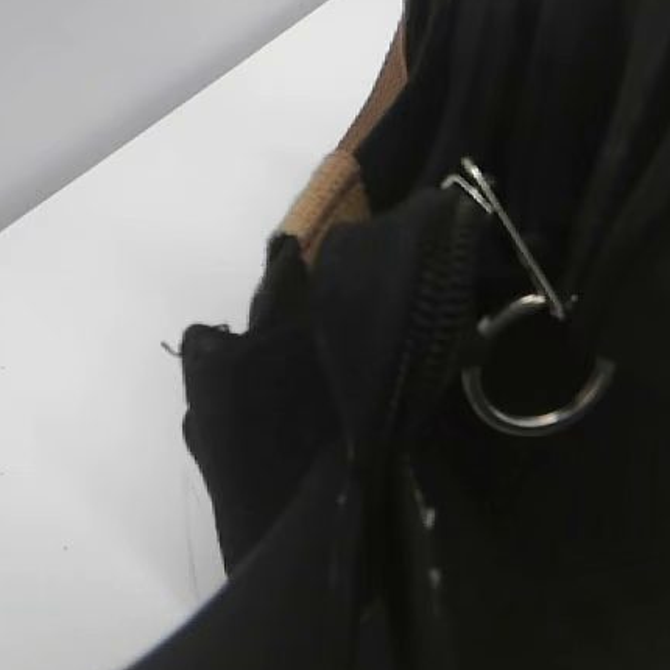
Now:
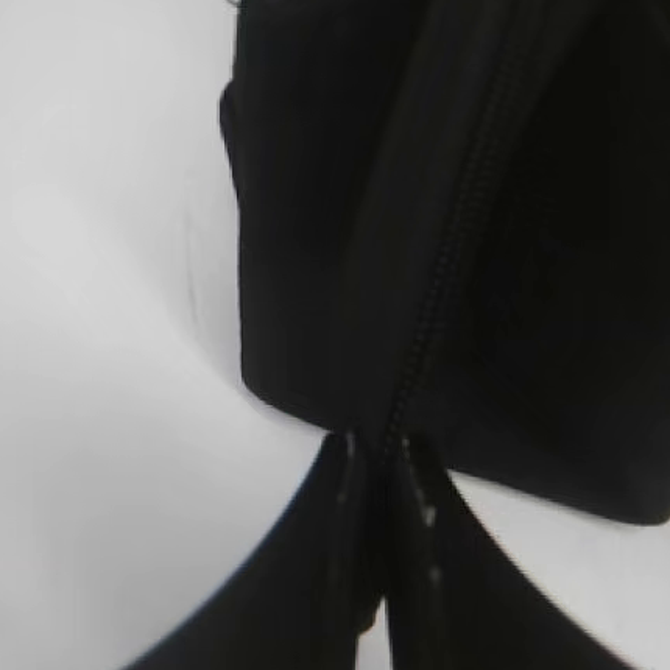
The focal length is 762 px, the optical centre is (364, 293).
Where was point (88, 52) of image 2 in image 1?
[49, 334]
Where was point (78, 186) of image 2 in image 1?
[37, 470]
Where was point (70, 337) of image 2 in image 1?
[26, 640]
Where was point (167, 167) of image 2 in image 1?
[127, 441]
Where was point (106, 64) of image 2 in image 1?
[67, 344]
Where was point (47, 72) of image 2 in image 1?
[8, 358]
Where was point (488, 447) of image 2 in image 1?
out of view
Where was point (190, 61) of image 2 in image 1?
[148, 333]
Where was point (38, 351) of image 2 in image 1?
out of view
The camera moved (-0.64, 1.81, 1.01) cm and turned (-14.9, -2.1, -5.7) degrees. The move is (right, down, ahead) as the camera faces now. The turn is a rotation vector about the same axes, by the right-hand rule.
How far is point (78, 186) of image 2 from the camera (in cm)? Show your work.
Match in image 1: (37, 470)
Lens distortion: small
With the camera's turn undone = (37, 470) rotated by (14.9, 2.1, 5.7) degrees = (70, 237)
Parallax in y = 237 - 186 = 51 px
Pixels from centre = 237 - 293 = -56 px
Depth = (focal length * move down - pixels from centre * move ahead) / parallax = (762 * 1.81 - (-56) * 1.01) / 51 = (1379.22 - (-56.56)) / 51 = 1435.78 / 51 = 28.2 cm
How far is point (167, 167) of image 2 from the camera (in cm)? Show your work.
Match in image 1: (127, 441)
Lens distortion: small
With the camera's turn undone = (127, 441) rotated by (14.9, 2.1, 5.7) degrees = (157, 218)
Parallax in y = 218 - 167 = 51 px
Pixels from centre = 218 - 293 = -75 px
Depth = (focal length * move down - pixels from centre * move ahead) / parallax = (762 * 1.81 - (-75) * 1.01) / 51 = (1379.22 - (-75.75)) / 51 = 1454.97 / 51 = 28.5 cm
